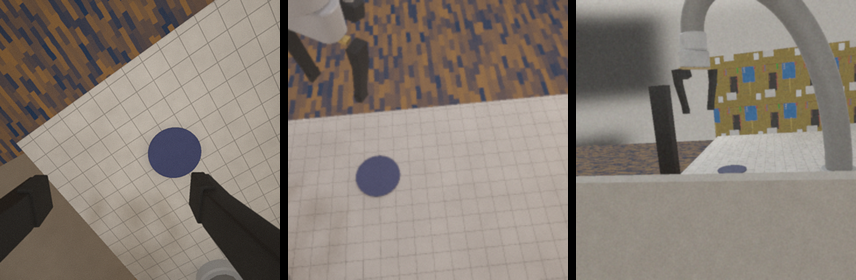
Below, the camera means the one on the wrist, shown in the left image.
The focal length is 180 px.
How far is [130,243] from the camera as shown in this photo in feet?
1.123

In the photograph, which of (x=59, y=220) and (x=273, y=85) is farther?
(x=59, y=220)

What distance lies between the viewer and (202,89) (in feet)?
0.871

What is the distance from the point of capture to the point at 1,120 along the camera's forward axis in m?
1.099

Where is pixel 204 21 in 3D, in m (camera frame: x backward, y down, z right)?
(-0.241, -0.160, 0.087)

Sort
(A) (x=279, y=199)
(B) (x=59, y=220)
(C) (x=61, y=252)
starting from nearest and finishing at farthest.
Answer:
(A) (x=279, y=199) → (C) (x=61, y=252) → (B) (x=59, y=220)

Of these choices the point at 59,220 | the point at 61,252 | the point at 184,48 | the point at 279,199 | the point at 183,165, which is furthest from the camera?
the point at 59,220

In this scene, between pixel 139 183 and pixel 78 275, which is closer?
pixel 139 183

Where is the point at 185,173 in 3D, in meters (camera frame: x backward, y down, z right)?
(-0.298, 0.056, 0.076)

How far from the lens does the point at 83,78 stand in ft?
3.393

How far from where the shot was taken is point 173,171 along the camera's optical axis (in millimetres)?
297

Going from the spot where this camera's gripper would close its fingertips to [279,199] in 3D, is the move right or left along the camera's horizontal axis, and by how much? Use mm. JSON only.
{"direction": "right", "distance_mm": 260}

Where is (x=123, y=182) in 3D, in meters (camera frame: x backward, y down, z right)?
(-0.307, 0.074, -0.029)

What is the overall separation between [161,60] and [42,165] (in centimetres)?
25.2

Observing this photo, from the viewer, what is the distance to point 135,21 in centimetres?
95.7

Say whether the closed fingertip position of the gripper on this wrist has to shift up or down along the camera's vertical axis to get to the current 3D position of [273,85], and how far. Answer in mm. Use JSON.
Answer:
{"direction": "up", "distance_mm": 110}

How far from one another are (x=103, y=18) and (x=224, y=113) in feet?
3.173

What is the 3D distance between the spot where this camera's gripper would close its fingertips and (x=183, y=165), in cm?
20.7

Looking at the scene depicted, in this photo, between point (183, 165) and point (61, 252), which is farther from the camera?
point (61, 252)

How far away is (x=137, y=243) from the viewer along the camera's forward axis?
342mm

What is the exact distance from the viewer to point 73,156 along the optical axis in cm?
29.4

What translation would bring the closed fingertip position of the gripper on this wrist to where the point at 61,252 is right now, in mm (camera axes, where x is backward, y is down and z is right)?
(-503, 355, -257)

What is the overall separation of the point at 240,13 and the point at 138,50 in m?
0.837

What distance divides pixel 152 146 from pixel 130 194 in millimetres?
97

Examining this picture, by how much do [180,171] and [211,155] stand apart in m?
0.058

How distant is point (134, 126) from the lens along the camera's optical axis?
280mm

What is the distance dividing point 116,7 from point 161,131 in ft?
3.156
